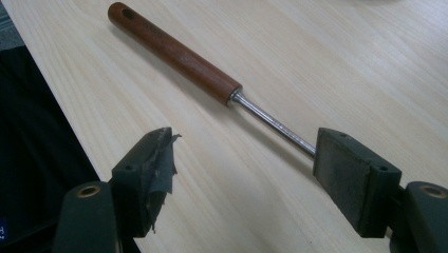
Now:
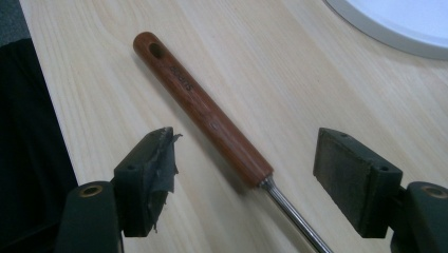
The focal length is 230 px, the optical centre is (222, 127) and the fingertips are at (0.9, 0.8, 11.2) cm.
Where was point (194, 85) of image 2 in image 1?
[165, 34]
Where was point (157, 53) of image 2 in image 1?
[130, 15]
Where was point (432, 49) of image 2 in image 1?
out of view
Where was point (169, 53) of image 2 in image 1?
[139, 15]
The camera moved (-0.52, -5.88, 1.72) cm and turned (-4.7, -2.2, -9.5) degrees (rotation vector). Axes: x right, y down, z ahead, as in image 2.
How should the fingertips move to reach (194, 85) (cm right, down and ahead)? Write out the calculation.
In image 1: (165, 34)
Lens distortion: small
Without the rotation = (165, 34) rotated by (4.7, 2.2, 9.5) degrees = (190, 4)
Parallax in y = 4 - 85 = -81 px
Pixels from centre = 4 - 127 = -123 px
Depth = (focal length · move down - pixels from centre · move ahead) / parallax = (230 · (-5.88) - (-123) · 1.72) / (-81) = (-1352.4 - (-211.56)) / (-81) = -1140.84 / (-81) = 14.1 cm
Right of the camera = (x - centre x) · depth / focal length = (194 - 222) · 14.1 / 230 = -1.7 cm
Down from the camera = (y - centre y) · depth / focal length = (85 - 127) · 14.1 / 230 = -2.6 cm
Offset = (right, down, depth) - fingertips = (-1.7, -2.6, 14.1) - (0.9, 0.8, 11.2) = (-2.6, -3.4, 2.9) cm
Between the fingers? no
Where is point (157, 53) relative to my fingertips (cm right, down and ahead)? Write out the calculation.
In image 1: (130, 15)
Lens distortion: small
Without the rotation = (130, 15) rotated by (4.7, 2.2, 9.5) degrees = (158, -21)
Parallax in y = -21 - 53 = -74 px
Pixels from centre = -21 - 127 = -148 px
Depth = (focal length · move down - pixels from centre · move ahead) / parallax = (230 · (-5.88) - (-148) · 1.72) / (-74) = (-1352.4 - (-254.56)) / (-74) = -1097.84 / (-74) = 14.8 cm
Right of the camera = (x - centre x) · depth / focal length = (157 - 222) · 14.8 / 230 = -4.2 cm
Down from the camera = (y - centre y) · depth / focal length = (53 - 127) · 14.8 / 230 = -4.8 cm
Offset = (right, down, depth) - fingertips = (-4.2, -4.8, 14.8) - (0.9, 0.8, 11.2) = (-5.1, -5.6, 3.6) cm
Between the fingers? no
